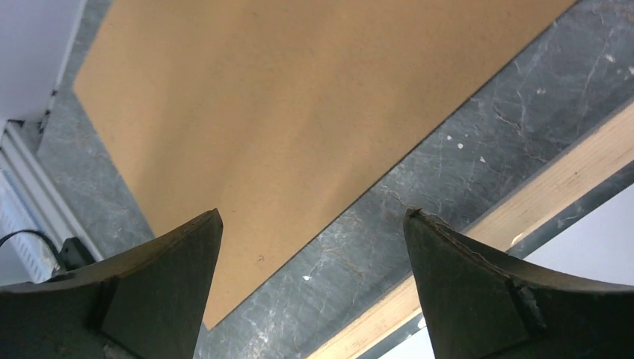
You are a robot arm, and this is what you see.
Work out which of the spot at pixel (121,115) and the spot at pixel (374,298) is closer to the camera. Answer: The spot at pixel (374,298).
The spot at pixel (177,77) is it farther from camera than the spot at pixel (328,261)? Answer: Yep.
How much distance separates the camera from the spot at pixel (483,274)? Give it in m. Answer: 0.080 meters.
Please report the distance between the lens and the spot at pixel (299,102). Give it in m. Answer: 0.225 meters.
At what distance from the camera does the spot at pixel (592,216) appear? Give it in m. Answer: 0.153 meters.
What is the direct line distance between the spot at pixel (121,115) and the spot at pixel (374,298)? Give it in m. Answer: 0.293 meters.
